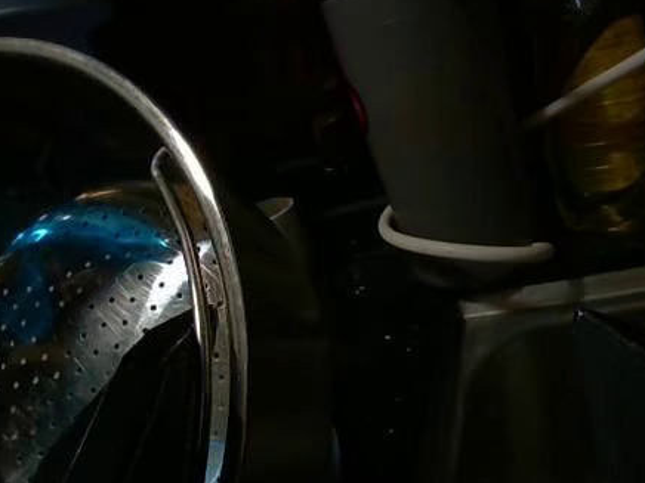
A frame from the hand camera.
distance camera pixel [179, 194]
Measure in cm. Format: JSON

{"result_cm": 10.3}

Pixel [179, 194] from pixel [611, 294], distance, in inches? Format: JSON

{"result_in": 16.1}

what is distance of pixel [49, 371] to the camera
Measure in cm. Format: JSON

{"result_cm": 17.6}

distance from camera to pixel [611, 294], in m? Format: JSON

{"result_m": 0.432}

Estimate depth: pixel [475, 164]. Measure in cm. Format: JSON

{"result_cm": 42.6}

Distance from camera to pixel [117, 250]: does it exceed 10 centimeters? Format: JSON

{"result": true}

